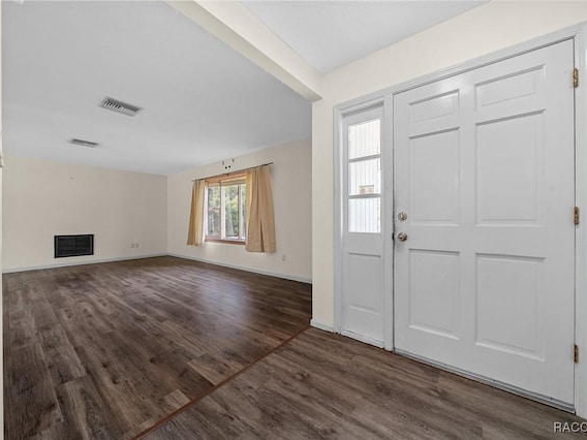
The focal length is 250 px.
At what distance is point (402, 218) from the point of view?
1938mm

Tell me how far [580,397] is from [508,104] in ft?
5.66

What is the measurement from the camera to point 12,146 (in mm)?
4536

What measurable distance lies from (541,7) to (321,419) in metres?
2.70

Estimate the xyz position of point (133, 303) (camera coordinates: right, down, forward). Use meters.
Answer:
(-2.02, 1.05, 3.22)

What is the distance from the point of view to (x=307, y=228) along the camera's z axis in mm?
4190

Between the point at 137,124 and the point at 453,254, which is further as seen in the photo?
the point at 137,124

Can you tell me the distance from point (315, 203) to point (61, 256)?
6.29 m

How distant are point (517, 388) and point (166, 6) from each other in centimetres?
331

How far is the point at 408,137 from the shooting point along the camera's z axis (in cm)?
191

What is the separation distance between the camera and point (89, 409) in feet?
4.79

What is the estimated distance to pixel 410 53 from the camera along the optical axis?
1.90 m

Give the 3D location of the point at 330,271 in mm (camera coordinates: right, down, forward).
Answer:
(355, 487, 2374)

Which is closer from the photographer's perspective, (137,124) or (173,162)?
(137,124)

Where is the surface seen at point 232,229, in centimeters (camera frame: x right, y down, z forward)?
(-142, 23, 586)

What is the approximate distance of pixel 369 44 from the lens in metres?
2.00

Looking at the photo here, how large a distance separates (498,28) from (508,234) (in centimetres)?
133

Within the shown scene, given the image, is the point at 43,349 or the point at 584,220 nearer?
the point at 584,220

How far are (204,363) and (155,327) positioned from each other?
0.90m

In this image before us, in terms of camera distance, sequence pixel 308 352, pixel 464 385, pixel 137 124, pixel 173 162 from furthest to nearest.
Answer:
pixel 173 162 > pixel 137 124 > pixel 308 352 > pixel 464 385

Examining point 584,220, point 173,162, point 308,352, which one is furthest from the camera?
point 173,162

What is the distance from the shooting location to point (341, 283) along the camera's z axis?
7.56 feet

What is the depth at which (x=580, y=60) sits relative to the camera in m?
1.34
